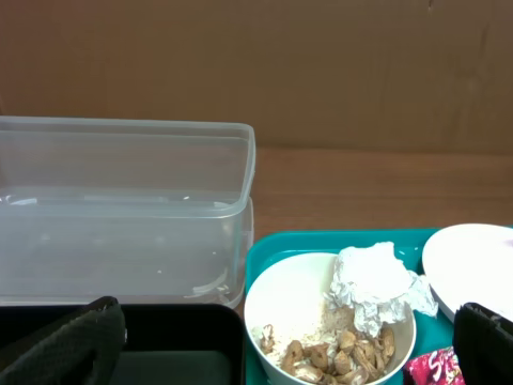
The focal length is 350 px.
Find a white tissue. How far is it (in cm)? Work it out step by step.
Location: (376, 288)
Opposite edges: (363, 249), (389, 322)
Size in pixels = √((389 - 363)² + (322 - 249)²) = 77 px
Actual size ≈ 5.7 cm
Distance from the camera = focal length × actual size / size in pixels = 350 × 5.7 / 77 = 25.9 cm
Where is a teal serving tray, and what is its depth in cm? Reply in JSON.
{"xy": [281, 245], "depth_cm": 36.7}
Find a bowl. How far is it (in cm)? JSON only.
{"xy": [285, 301], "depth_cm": 28.9}
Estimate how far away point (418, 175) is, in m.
0.554
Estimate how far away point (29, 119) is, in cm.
38.1
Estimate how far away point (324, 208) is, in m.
0.453
